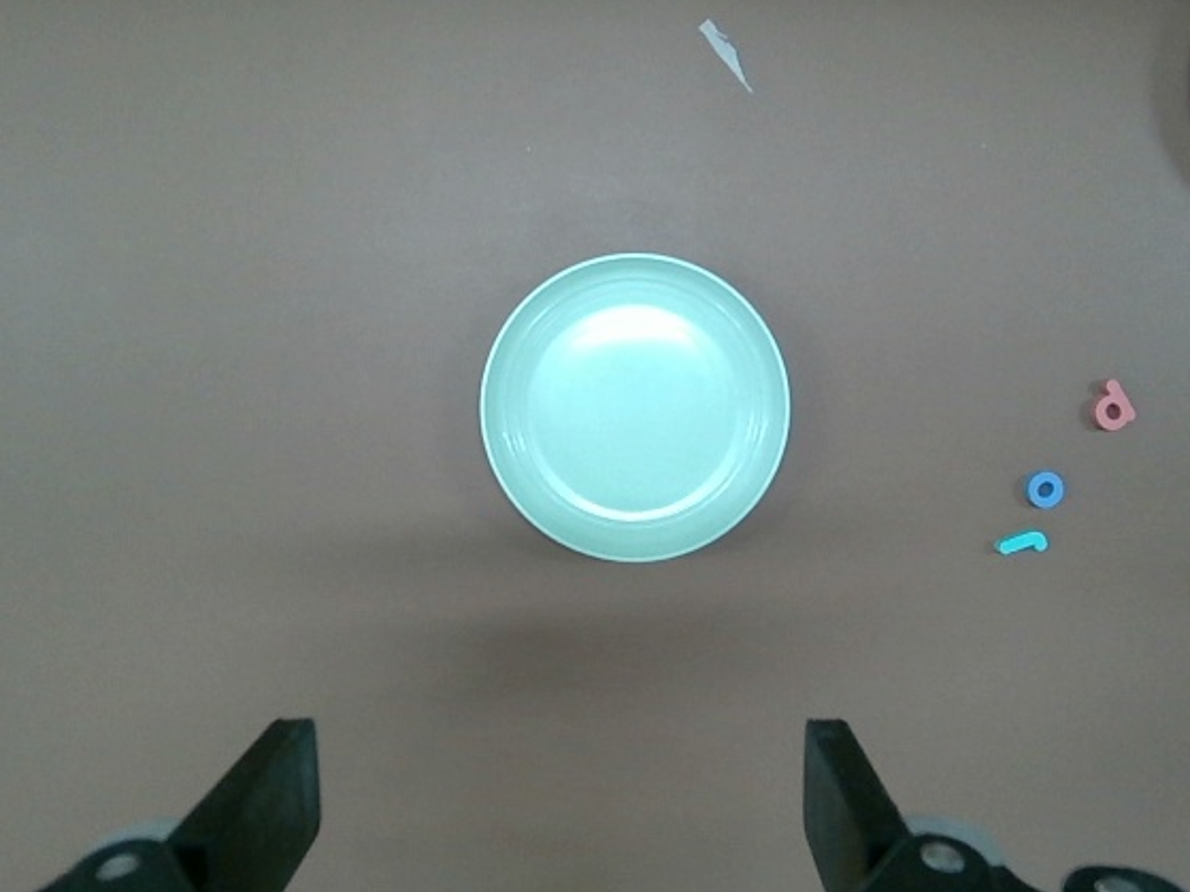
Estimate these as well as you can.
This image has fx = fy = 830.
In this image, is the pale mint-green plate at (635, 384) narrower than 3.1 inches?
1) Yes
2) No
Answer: 2) No
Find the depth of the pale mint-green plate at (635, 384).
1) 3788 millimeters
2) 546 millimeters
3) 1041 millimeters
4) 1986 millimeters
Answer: 2) 546 millimeters
